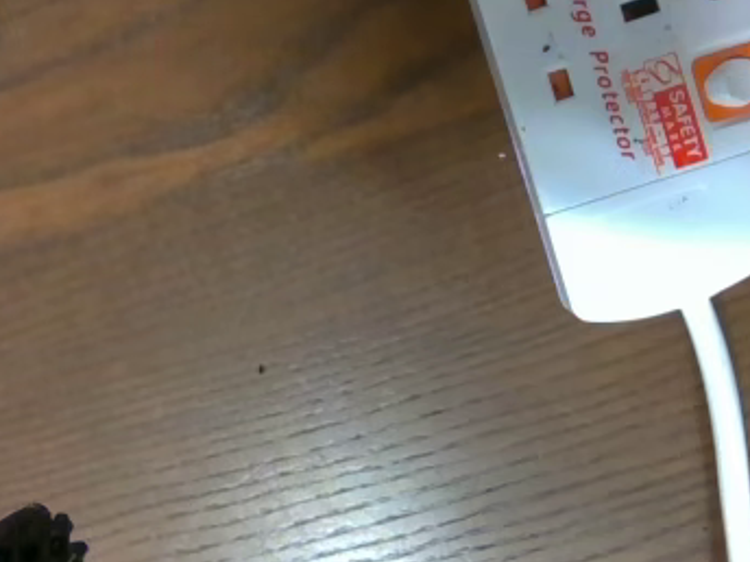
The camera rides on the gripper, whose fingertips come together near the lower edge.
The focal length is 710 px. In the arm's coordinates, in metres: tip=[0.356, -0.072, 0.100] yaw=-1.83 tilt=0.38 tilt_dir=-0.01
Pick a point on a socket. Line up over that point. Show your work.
Socket: pixel (639, 75)
Where the gripper would land: (431, 387)
Gap right in the picture ≈ 0.050 m
Gap up in the picture ≈ 0.081 m
Picture right, in the arm's axes = (cos(yaw), sin(yaw)) = (cos(-1.83), sin(-1.83)) = (-0.256, -0.967)
Picture up, in the arm's axes = (-sin(yaw), cos(yaw)) = (0.967, -0.256)
Move = gap right × picture right + gap up × picture up = 0.050 × (-0.256, -0.967) + 0.081 × (0.967, -0.256) = (0.066, -0.069) m
New position = tip + move = (0.356, -0.072) + (0.066, -0.069) = (0.422, -0.141) m
Distance to move = √(0.066² + (-0.069)²) = 0.095 m
Lined up to begin with (within 0.02 m)? 0.095 ≥ 0.02, so no
